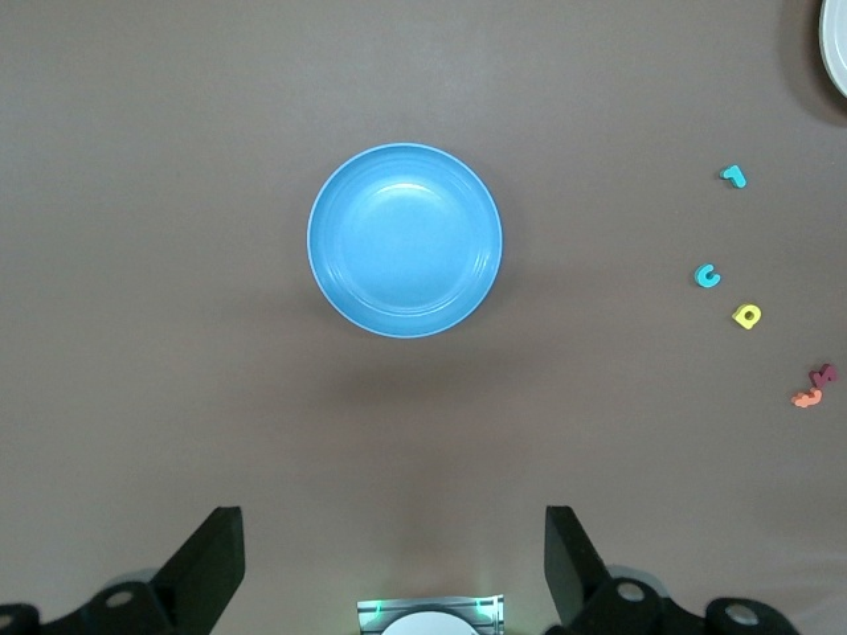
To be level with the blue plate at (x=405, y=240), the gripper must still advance 383 millimeters.
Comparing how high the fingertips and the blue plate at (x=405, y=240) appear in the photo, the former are lower.
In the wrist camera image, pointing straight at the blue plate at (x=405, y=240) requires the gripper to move up.
